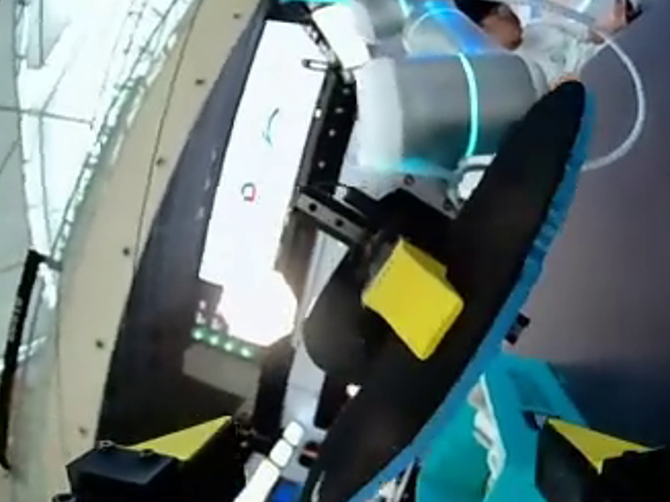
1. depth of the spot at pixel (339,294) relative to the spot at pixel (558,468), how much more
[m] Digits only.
0.16
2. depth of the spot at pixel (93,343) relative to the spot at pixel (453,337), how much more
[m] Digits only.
5.20
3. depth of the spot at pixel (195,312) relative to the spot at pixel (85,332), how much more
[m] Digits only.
1.40
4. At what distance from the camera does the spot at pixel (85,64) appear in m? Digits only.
4.10
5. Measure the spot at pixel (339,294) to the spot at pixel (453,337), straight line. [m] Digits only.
0.13
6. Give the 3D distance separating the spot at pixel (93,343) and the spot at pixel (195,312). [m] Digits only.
1.79
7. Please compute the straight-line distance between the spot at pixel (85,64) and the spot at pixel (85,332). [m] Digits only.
3.45
